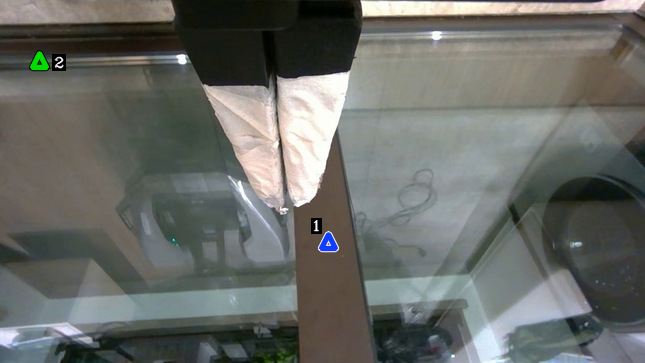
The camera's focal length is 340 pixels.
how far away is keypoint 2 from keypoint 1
Approx. 0.990 m.
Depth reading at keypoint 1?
Approx. 0.422 m.
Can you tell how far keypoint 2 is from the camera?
Approx. 0.904 m.
